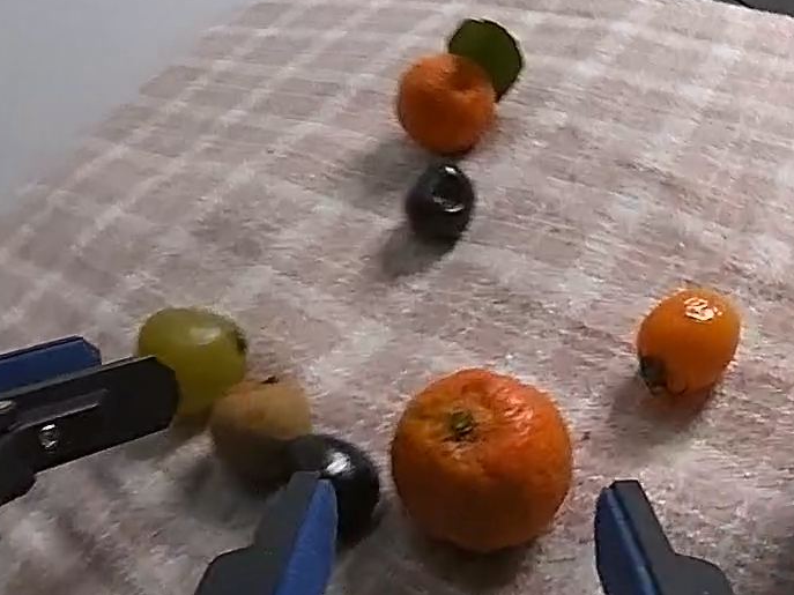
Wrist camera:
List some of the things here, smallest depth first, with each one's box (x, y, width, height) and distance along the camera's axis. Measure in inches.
1. large orange fruit: [391, 370, 182, 182]; 5.5 in
2. dark round fruit: [288, 433, 93, 109]; 6.4 in
3. small brown fruit: [209, 378, 103, 108]; 6.7 in
4. dark round fruit: [405, 163, 71, 80]; 8.8 in
5. large orange fruit: [395, 53, 102, 102]; 9.8 in

